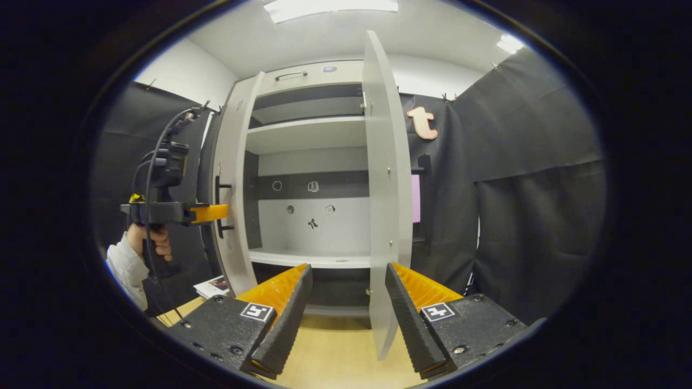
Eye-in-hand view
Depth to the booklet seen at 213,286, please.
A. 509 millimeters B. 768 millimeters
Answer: A
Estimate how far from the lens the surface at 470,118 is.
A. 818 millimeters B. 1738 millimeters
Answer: A
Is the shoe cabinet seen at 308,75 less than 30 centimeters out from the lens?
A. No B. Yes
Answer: A
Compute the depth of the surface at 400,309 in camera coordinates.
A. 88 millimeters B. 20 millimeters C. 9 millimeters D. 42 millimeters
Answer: A
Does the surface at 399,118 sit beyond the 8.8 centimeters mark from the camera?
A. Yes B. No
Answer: A
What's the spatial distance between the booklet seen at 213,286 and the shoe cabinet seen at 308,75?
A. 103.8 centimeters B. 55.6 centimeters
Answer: A
